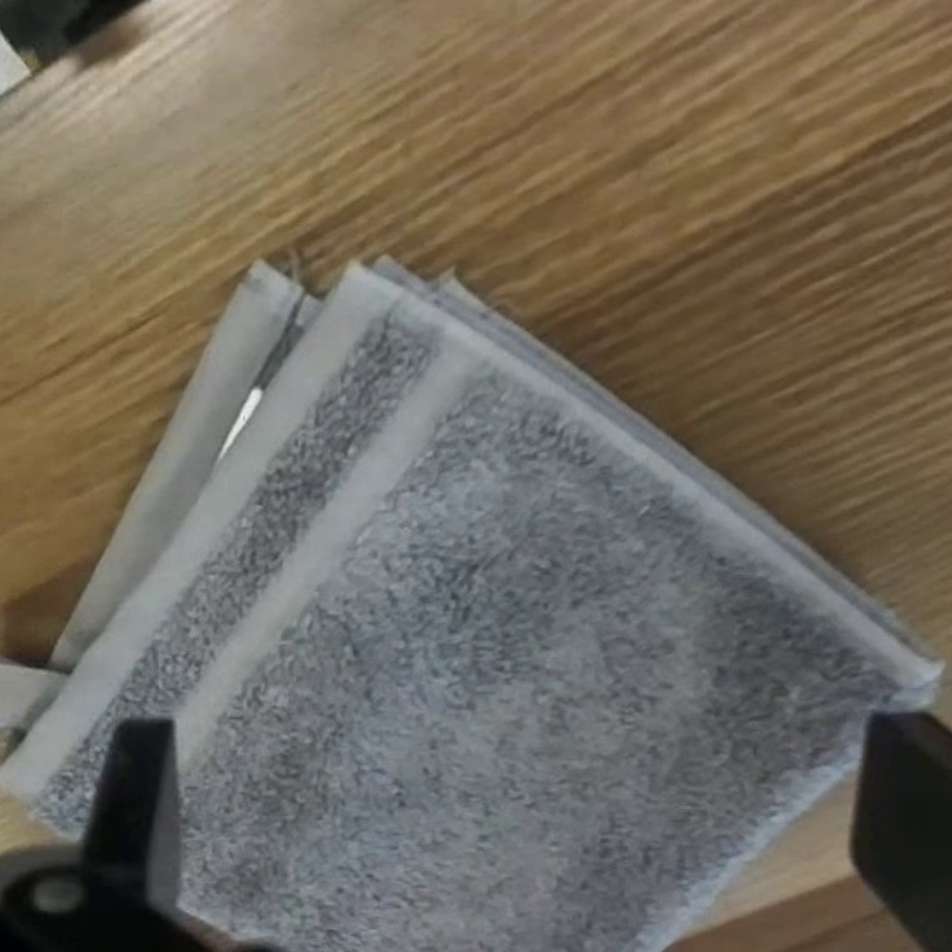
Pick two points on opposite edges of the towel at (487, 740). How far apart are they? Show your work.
Actual size ≈ 16.2 cm
Opposite edges: (206, 476), (687, 928)
Size in pixels = √((687 - 206)² + (928 - 476)²) = 660 px
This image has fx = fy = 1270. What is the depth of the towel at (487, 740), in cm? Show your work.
Distance from the camera = focal length · actual size / size in pixels = 1270 · 16.2 / 660 = 31.2 cm
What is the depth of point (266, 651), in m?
0.321
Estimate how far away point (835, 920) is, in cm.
35.3
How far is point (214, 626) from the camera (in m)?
0.326
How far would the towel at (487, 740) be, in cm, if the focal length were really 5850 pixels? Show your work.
Distance from the camera = focal length · actual size / size in pixels = 5850 · 16.2 / 660 = 143.6 cm
